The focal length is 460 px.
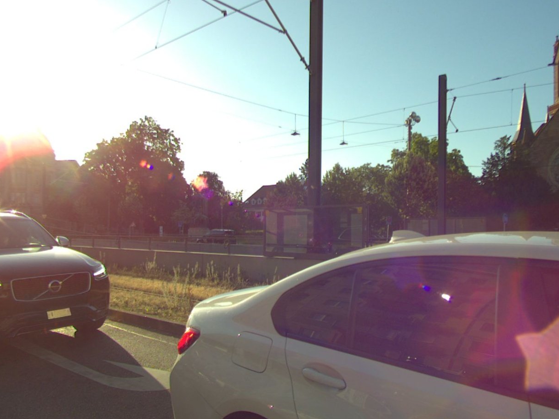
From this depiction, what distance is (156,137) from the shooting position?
79671mm

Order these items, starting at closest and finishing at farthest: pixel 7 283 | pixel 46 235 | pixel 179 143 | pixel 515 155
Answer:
pixel 7 283, pixel 46 235, pixel 515 155, pixel 179 143

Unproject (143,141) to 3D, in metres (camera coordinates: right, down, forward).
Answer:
(-20.87, -10.13, 71.02)

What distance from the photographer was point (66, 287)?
5.64 meters

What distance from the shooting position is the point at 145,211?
76.3 meters

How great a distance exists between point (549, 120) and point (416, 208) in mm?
60095

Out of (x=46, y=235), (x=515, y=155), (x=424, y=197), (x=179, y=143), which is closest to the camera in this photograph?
(x=46, y=235)

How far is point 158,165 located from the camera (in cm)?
7048

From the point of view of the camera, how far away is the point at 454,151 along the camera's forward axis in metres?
74.1

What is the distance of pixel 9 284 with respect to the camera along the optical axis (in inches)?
198

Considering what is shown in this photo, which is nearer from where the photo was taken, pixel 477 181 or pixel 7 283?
pixel 7 283

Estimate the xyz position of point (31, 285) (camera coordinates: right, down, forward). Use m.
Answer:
(-2.91, 0.87, 5.39)

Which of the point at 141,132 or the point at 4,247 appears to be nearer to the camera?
the point at 4,247

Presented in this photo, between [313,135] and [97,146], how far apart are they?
74857 millimetres

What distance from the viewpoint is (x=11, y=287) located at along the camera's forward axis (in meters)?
5.12

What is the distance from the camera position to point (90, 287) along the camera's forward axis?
5.82 meters

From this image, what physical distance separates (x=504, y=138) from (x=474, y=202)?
1071 centimetres

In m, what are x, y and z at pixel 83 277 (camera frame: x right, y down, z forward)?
(-2.45, 0.84, 5.76)

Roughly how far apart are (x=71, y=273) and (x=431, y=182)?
1279 inches

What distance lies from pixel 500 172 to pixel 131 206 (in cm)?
5237

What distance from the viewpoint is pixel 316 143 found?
36.2ft

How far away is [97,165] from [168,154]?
1299 centimetres

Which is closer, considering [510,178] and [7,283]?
[7,283]
